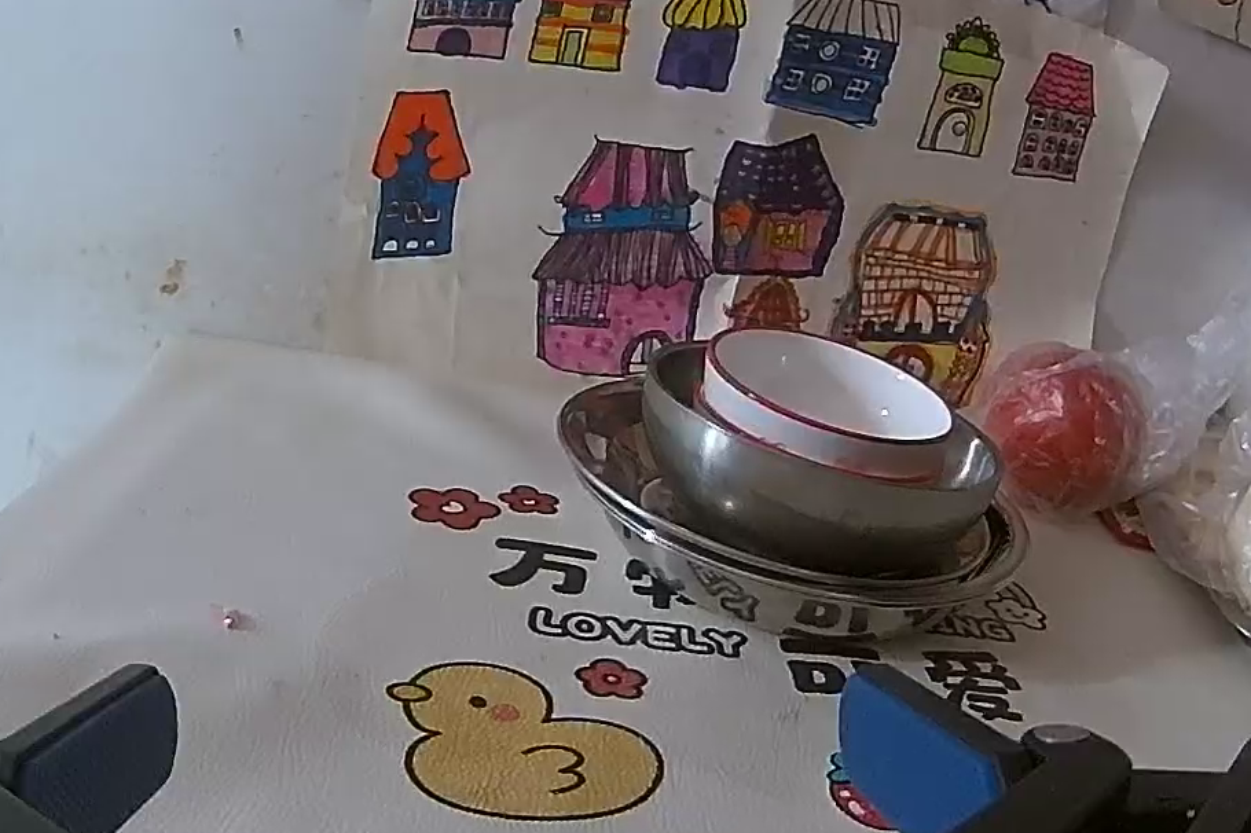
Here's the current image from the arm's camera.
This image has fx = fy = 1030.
> As seen in the photo, which lies farther from the camera: the duck or the white red-rimmed ceramic bowl @ [828, 404]?
The white red-rimmed ceramic bowl
> will need to grip the duck, how wide is it
63 mm
> What's the z-distance of the steel bowl @ [811, 488] from the camera?
291 mm
> Distance from the shallow steel plate @ [771, 580] to the white red-rimmed ceramic bowl @ [828, 404]?
72 mm
